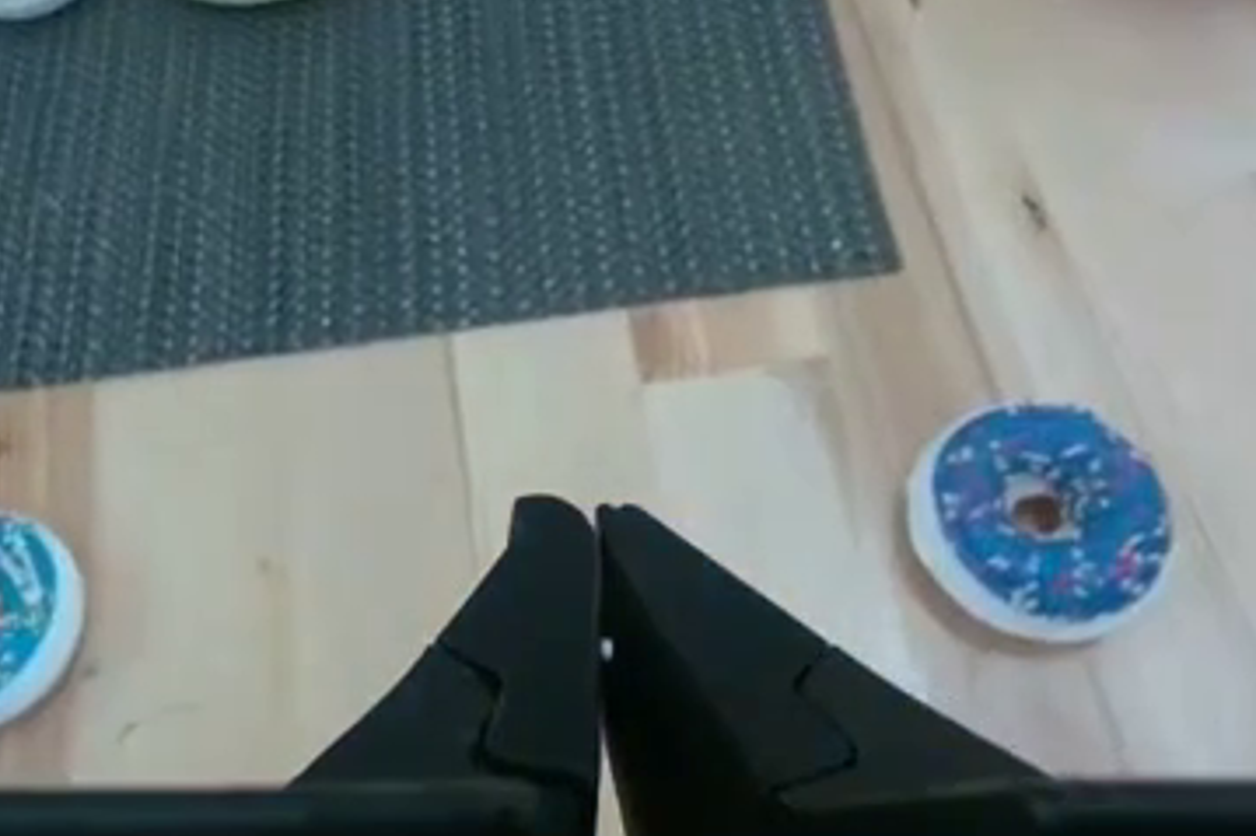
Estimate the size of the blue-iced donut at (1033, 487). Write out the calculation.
Real span ≈ 4.7 cm
Edge pixels: (1040, 407), (1040, 638)
Span in pixels = 638 - 407 = 231 px
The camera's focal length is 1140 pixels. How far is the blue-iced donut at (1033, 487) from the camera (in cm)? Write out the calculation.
Depth = focal length * real span / span in pixels = 1140 * 4.7 / 231 = 23.2 cm
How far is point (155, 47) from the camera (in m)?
0.347
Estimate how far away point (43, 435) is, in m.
0.290
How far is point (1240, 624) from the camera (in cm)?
22.6
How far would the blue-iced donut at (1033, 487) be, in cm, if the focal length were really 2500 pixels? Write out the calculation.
Depth = focal length * real span / span in pixels = 2500 * 4.7 / 231 = 50.9 cm
